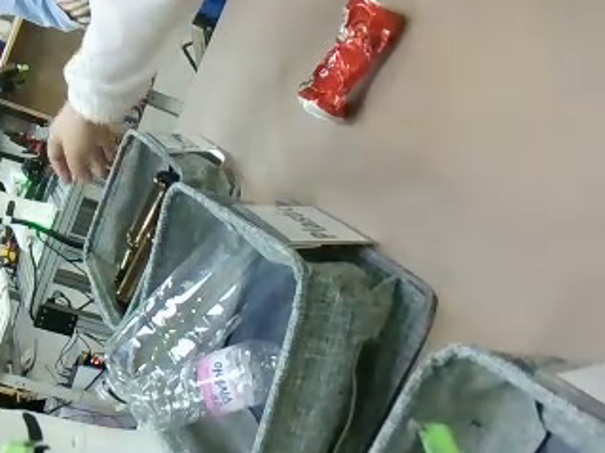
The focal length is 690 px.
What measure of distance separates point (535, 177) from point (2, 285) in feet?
8.105

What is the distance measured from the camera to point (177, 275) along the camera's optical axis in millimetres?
697

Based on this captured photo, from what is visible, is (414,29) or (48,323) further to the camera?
(48,323)

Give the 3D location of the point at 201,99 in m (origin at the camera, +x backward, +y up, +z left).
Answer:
(-1.009, 0.191, 0.148)

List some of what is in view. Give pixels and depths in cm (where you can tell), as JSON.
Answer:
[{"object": "Can basket", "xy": [442, 417]}, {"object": "red can", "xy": [349, 54], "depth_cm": 62.8}]

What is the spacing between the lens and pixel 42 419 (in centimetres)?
97.6

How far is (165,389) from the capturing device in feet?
1.981

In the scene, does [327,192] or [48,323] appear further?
[48,323]

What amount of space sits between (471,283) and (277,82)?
1.409 ft

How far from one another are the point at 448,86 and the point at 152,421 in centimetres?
39.6

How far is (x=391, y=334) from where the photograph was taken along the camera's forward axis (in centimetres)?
49.3

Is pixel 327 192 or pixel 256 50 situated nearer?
pixel 327 192

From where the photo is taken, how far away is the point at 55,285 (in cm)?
250.1

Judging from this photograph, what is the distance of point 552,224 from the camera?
416mm

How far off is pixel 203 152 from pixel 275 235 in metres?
0.398

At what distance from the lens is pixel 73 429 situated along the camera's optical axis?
990 mm

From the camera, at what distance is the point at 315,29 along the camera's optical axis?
765 millimetres

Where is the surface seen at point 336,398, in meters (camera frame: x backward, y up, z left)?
(-0.459, -0.117, -0.025)
